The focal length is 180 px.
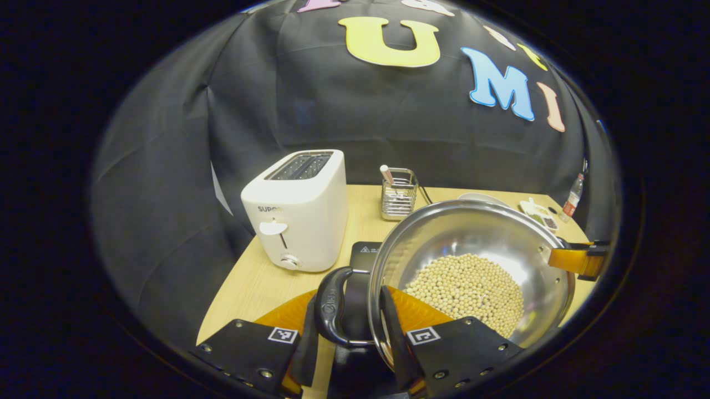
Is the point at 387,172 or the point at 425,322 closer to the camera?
the point at 425,322

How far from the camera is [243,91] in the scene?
411 millimetres

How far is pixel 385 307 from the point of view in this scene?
97 mm

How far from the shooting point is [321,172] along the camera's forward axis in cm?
26.0

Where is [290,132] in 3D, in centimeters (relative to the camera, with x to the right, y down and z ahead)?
(-21.2, -26.7, 51.7)

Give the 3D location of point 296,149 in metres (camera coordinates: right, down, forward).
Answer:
(-0.199, -0.205, 0.555)

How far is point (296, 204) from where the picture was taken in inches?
7.79

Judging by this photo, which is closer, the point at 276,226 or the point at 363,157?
the point at 276,226

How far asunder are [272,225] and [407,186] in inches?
11.72

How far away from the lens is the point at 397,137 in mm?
524

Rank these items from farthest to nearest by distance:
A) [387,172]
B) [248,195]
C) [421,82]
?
[421,82]
[387,172]
[248,195]

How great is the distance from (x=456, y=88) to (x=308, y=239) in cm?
65.7

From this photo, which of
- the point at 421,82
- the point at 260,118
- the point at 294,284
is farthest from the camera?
the point at 260,118

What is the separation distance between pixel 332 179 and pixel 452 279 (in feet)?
0.77

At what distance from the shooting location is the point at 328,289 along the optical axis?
11.0cm

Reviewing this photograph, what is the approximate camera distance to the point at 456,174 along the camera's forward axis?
588mm

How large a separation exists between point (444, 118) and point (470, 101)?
143 mm

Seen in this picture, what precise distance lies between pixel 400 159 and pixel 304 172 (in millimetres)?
389

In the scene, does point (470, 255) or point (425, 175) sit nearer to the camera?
point (470, 255)

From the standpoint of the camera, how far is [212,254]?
49.3cm

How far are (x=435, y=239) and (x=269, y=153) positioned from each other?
0.59 metres

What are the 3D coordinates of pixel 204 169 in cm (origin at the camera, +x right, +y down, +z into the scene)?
(-54.7, -14.0, 46.3)

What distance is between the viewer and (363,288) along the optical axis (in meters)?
0.21
